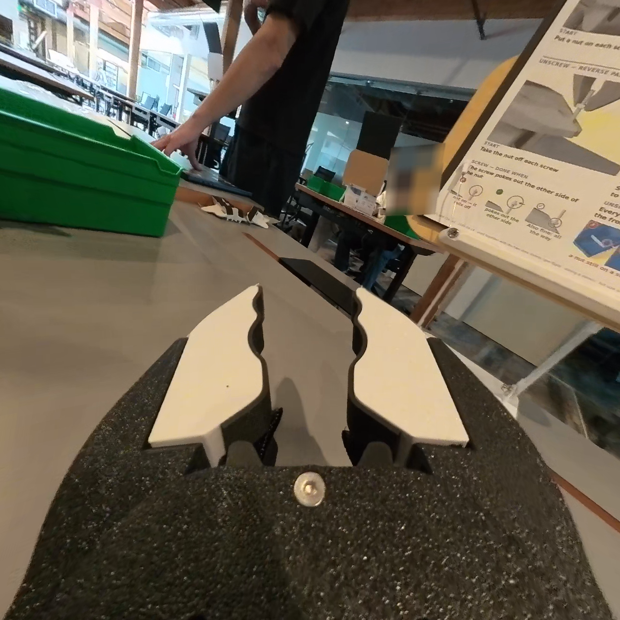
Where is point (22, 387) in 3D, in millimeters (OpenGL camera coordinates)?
(-162, -43, -146)

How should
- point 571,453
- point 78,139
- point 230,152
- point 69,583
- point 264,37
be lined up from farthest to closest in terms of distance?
point 230,152 > point 264,37 > point 571,453 > point 78,139 > point 69,583

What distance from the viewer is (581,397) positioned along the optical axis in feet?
8.566

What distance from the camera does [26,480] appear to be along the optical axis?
11.6 centimetres

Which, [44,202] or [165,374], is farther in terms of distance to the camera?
[44,202]

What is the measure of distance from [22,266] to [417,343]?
0.320m

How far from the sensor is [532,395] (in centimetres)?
220.0

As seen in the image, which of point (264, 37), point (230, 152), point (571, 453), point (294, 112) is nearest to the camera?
point (571, 453)

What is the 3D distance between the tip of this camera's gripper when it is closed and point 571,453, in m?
0.405

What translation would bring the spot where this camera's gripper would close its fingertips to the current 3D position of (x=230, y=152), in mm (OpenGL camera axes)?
(-290, 562, -800)

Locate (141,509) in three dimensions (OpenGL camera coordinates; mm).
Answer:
(-30, -35, -46)

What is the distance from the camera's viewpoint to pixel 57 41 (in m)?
4.452

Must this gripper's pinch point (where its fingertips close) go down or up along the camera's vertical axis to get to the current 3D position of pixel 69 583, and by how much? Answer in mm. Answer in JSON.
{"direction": "down", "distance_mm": 50}

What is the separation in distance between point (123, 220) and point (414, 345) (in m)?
0.394

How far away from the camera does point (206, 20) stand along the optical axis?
16.368 ft

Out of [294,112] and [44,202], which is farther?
[294,112]

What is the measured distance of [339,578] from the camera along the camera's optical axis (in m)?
0.038

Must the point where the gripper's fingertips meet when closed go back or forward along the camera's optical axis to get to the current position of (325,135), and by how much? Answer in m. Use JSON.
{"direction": "forward", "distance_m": 4.680}

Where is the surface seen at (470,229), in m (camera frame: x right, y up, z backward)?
(0.186, 0.094, -0.303)

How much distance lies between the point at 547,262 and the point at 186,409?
13.83 inches

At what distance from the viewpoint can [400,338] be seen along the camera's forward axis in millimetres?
91

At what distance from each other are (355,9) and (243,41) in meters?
2.259

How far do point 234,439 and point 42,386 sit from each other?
0.162m

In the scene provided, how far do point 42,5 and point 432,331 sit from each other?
26.199ft

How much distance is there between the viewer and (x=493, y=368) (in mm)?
2411

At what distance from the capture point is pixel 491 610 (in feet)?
0.118

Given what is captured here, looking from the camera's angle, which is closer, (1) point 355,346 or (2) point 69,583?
(2) point 69,583
